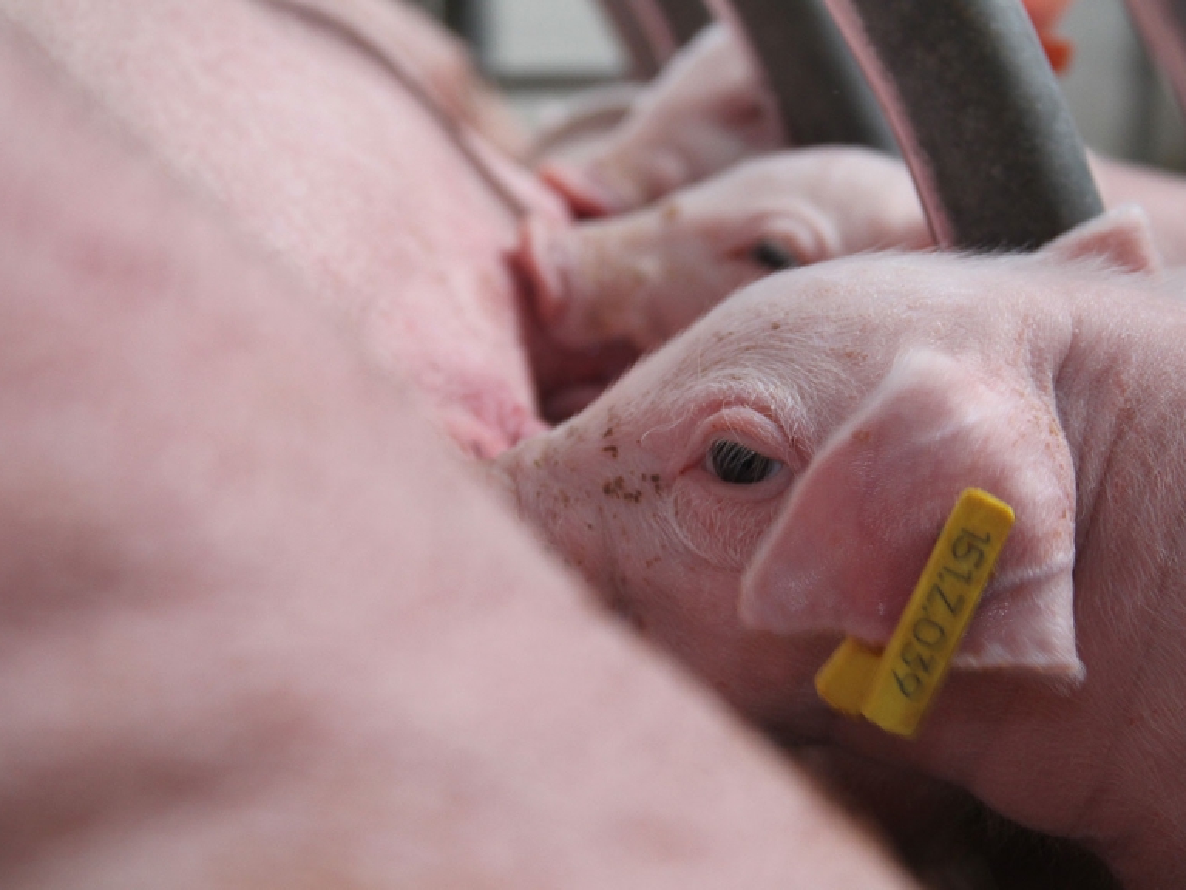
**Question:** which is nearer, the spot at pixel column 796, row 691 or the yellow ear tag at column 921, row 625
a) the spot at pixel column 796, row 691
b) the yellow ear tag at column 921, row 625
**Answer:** b

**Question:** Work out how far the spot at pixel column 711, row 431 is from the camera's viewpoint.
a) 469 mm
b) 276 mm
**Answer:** b

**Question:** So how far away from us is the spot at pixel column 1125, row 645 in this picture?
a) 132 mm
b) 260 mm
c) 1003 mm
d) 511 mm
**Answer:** b

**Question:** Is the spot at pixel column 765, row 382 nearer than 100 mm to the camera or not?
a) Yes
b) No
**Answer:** b

